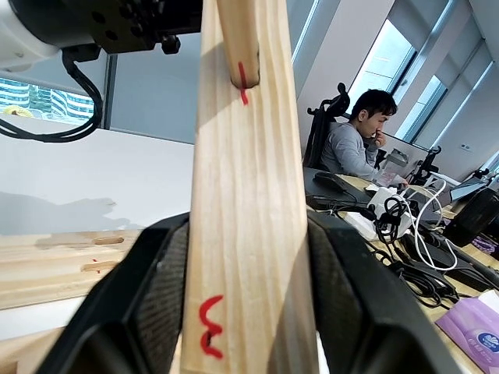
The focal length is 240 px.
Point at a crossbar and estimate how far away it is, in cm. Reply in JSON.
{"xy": [238, 35], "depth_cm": 8.3}
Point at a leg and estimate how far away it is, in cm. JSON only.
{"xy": [245, 203], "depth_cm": 8.5}
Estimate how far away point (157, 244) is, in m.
0.07
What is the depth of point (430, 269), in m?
0.51
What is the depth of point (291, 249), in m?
0.08
